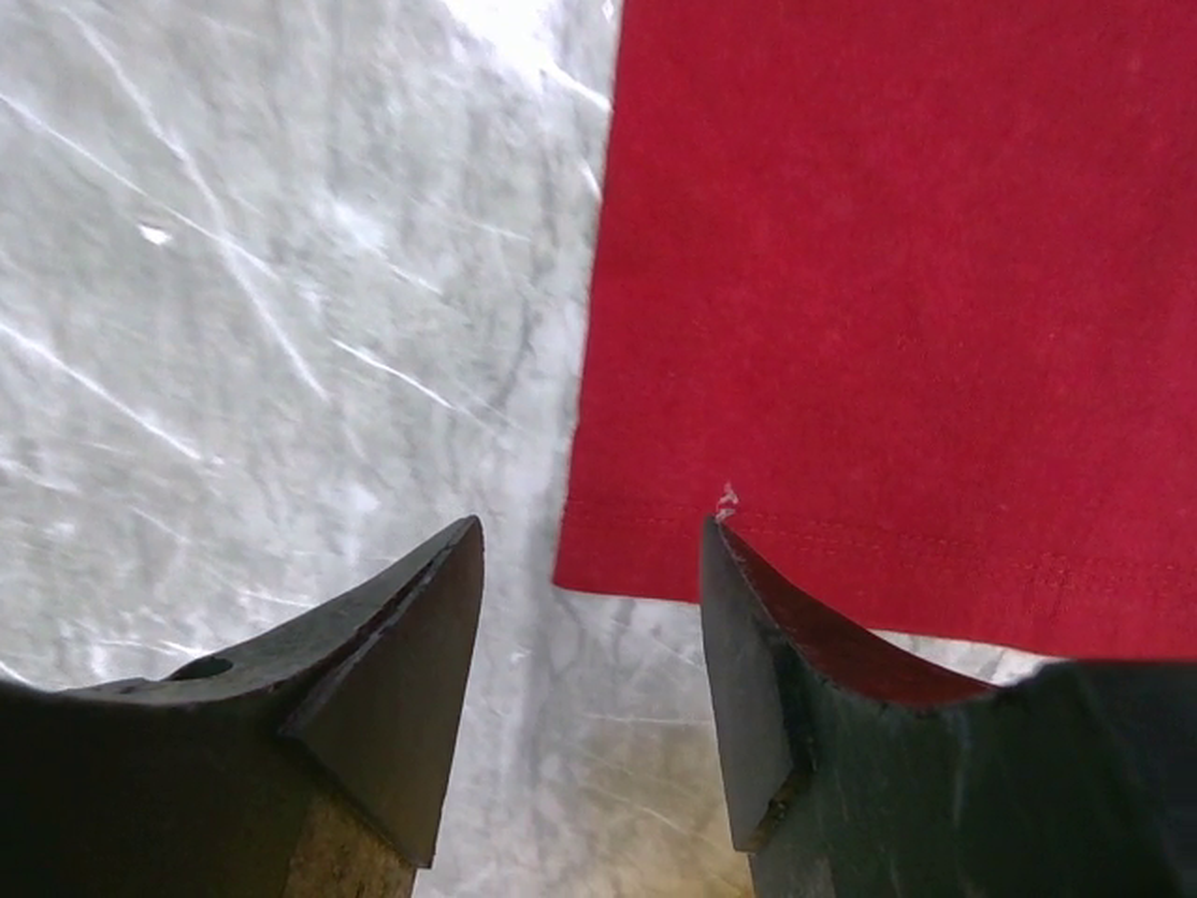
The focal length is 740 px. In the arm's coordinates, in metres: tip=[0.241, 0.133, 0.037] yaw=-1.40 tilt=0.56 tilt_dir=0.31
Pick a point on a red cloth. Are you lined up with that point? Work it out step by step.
Red cloth: at (894, 307)
Spot straight below the gripper: (604, 481)
Offset right in the picture ≈ 0.063 m
Offset up in the picture ≈ 0.043 m
Picture right, in the arm's axes = (cos(yaw), sin(yaw)) = (cos(-1.40), sin(-1.40)) = (0.170, -0.985)
Picture up, in the arm's axes = (-sin(yaw), cos(yaw)) = (0.985, 0.170)
Move = offset right × picture right + offset up × picture up = 0.063 × (0.170, -0.985) + 0.043 × (0.985, 0.170) = (0.053, -0.055) m
New position = tip + move = (0.241, 0.133) + (0.053, -0.055) = (0.294, 0.078) m
Length of the move = √(0.053² + (-0.055)²) = 0.076 m
Lined up (within 0.02 m)? 0.076 ≥ 0.02, so no
